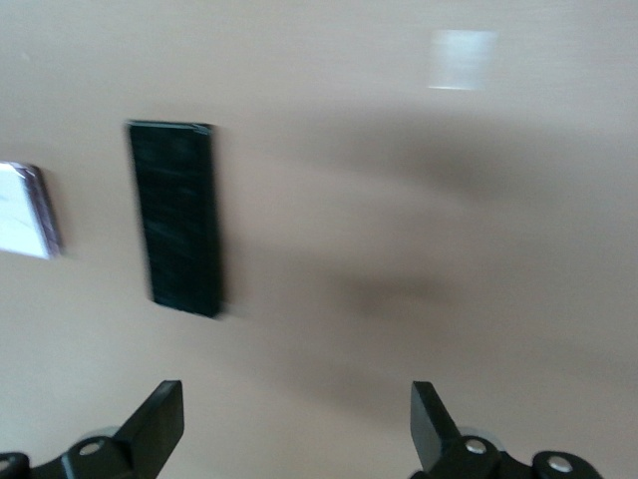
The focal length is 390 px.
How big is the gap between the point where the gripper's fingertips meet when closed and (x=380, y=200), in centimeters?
14.0

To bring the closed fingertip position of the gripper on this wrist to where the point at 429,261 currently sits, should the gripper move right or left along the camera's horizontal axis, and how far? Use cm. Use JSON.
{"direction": "right", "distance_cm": 8.3}

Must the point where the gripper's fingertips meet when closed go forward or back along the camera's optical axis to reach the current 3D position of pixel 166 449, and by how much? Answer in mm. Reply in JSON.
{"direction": "back", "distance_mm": 29}

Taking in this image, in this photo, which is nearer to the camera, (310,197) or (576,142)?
(576,142)

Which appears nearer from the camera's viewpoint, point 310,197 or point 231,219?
point 310,197

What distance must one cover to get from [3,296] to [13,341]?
6.6cm

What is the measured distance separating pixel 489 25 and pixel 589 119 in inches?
2.88

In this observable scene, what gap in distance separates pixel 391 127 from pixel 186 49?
0.150 m

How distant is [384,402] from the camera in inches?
12.64

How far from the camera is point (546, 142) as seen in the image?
21.5 cm

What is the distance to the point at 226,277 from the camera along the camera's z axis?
0.325 meters

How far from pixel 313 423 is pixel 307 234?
18.8cm

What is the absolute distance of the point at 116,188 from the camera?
12.90 inches

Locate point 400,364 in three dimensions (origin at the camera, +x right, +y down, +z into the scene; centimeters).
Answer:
(6.1, 9.5, 30.2)

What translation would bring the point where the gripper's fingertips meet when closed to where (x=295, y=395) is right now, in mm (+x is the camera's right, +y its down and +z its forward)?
(-14, 76, 186)

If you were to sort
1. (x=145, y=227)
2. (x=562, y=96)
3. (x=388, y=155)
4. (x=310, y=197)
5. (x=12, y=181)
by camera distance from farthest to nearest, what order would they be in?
(x=12, y=181)
(x=145, y=227)
(x=310, y=197)
(x=388, y=155)
(x=562, y=96)

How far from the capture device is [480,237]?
0.246 m

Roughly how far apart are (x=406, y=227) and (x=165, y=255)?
7.93 inches

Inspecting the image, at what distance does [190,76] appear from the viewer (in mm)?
268

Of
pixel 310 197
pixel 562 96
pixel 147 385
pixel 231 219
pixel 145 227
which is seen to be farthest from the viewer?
pixel 147 385

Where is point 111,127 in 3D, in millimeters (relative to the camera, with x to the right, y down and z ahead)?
(-168, -93, 306)

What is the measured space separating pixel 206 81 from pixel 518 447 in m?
0.357

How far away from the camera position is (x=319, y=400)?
0.343 m

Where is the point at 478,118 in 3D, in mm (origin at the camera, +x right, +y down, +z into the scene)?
(90, -72, 222)

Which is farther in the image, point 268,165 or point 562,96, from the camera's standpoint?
point 268,165

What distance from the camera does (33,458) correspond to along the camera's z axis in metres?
0.564

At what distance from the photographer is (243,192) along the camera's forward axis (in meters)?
0.289
